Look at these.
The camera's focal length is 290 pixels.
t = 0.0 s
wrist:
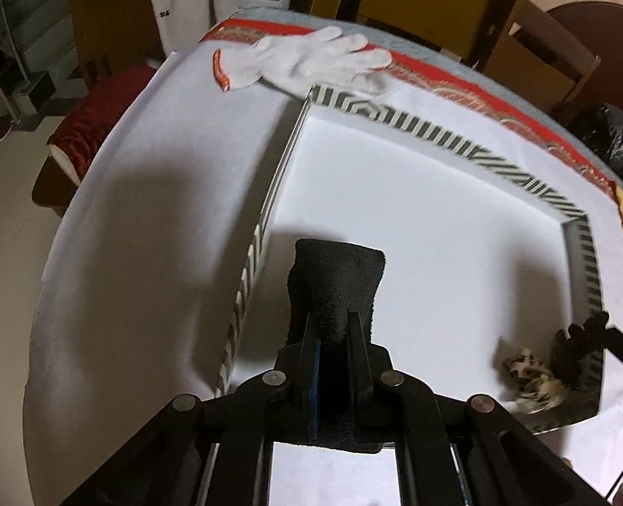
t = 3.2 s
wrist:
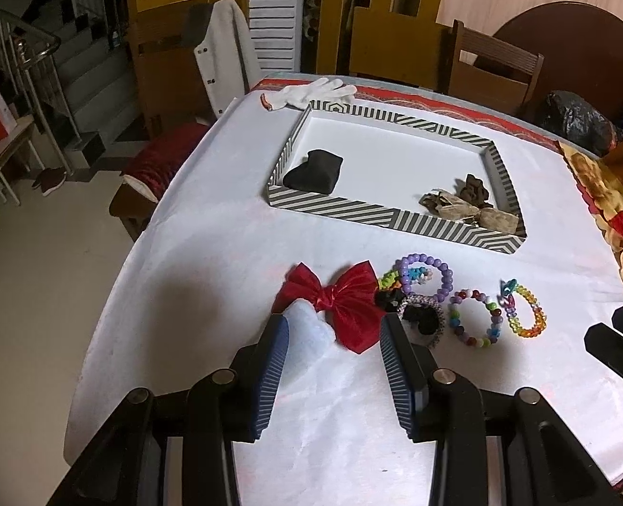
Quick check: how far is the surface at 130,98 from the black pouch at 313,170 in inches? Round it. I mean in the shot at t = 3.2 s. About 98 inches, straight-line.
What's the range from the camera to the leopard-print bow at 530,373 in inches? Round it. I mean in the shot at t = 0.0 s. Somewhere near 6 inches.
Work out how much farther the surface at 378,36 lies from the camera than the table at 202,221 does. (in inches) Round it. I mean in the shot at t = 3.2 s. 18 inches.
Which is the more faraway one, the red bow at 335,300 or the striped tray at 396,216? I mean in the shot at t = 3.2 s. The striped tray is farther.
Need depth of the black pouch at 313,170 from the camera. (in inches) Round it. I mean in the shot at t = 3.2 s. It's about 13 inches away.
